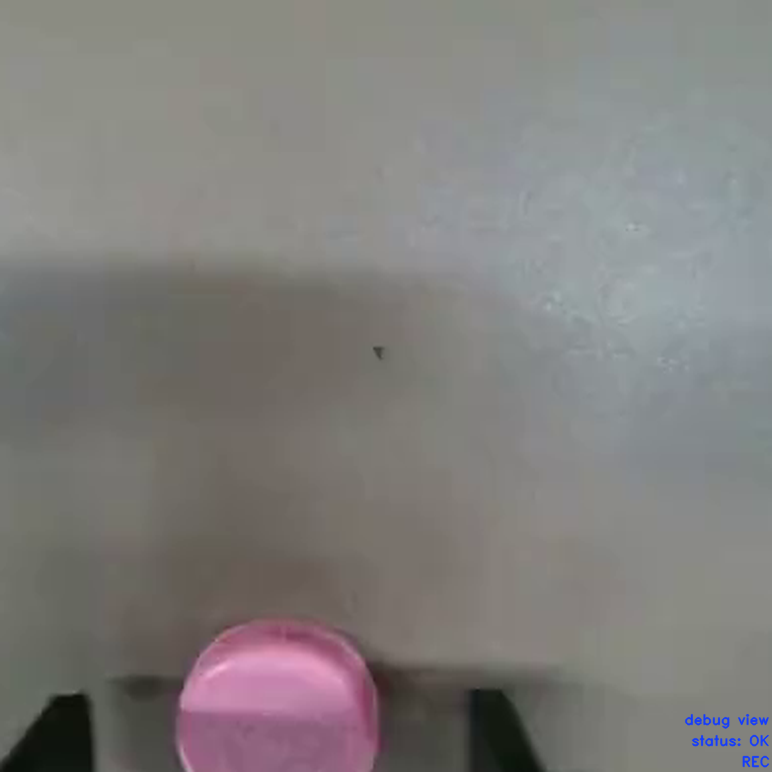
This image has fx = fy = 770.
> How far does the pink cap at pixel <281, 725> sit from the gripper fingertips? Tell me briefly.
From the end effector fingertips to the pink cap at pixel <281, 725> it is 0.5 inches.
